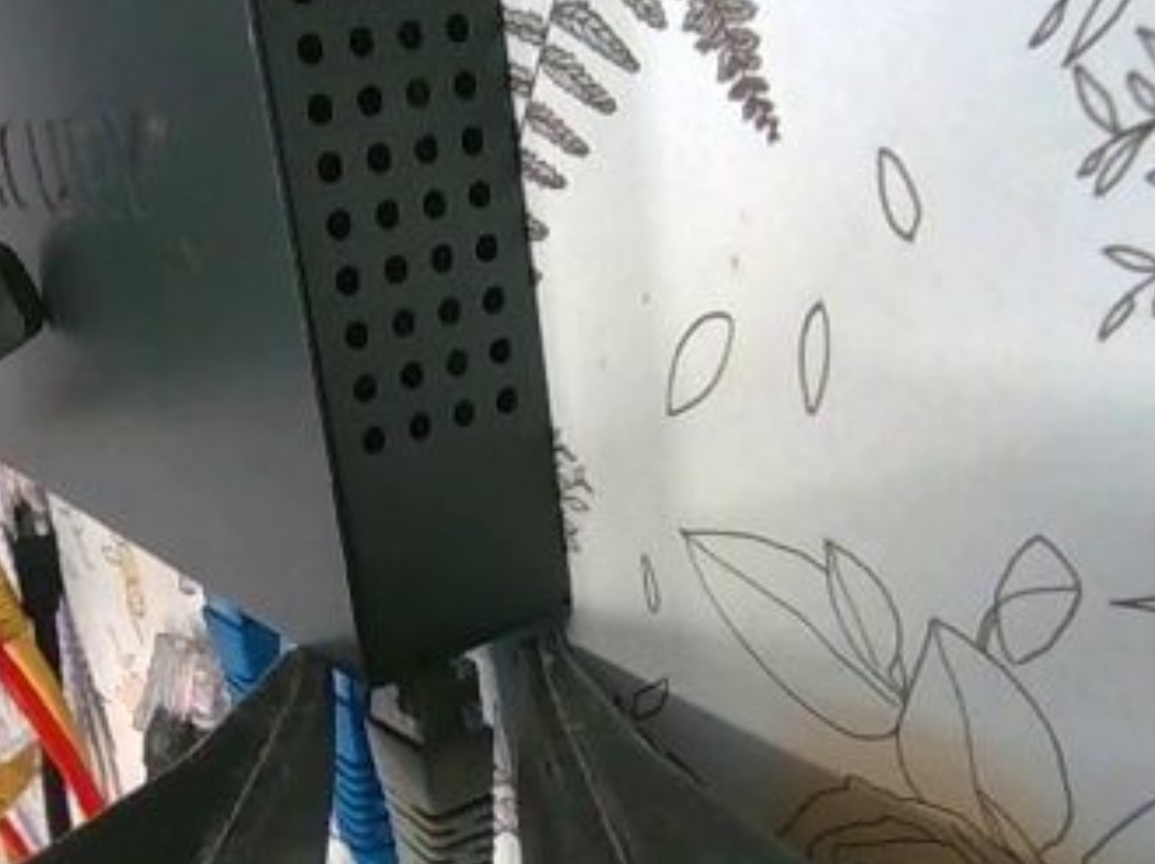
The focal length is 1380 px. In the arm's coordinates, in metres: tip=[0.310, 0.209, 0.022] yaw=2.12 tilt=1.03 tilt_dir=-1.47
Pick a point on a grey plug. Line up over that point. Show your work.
Grey plug: at (439, 778)
Going straight down, the gripper lands at: (426, 674)
Offset right in the picture ≈ 0.006 m
Offset up in the picture ≈ -0.009 m
Picture right, in the arm's axes = (cos(yaw), sin(yaw)) = (cos(2.12), sin(2.12)) = (-0.522, 0.853)
Picture up, in the arm's axes = (-sin(yaw), cos(yaw)) = (-0.853, -0.522)
Move = offset right * picture right + offset up * picture up = 0.006 * (-0.522, 0.853) + (-0.009) * (-0.853, -0.522) = (0.005, 0.010) m
Target = tip + move = (0.310, 0.209) + (0.005, 0.010) = (0.315, 0.219) m
Length of the move = sqrt(0.005^2 + 0.010^2) = 0.011 m
Already lined up (within 0.02 m)? 0.011 < 0.02, so yes
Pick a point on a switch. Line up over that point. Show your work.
Switch: at (197, 169)
Going straight down, the gripper lands at: (426, 674)
Offset right in the picture ≈ -0.018 m
Offset up in the picture ≈ 0.053 m
Picture right, in the arm's axes = (cos(yaw), sin(yaw)) = (cos(2.12), sin(2.12)) = (-0.522, 0.853)
Picture up, in the arm's axes = (-sin(yaw), cos(yaw)) = (-0.853, -0.522)
Move = offset right * picture right + offset up * picture up = -0.018 * (-0.522, 0.853) + 0.053 * (-0.853, -0.522) = (-0.036, -0.043) m
Target = tip + move = (0.310, 0.209) + (-0.036, -0.043) = (0.274, 0.166) m
Length of the move = sqrt((-0.036)^2 + (-0.043)^2) = 0.056 m
Already lined up (within 0.02 m)? 0.056 >= 0.02, so no
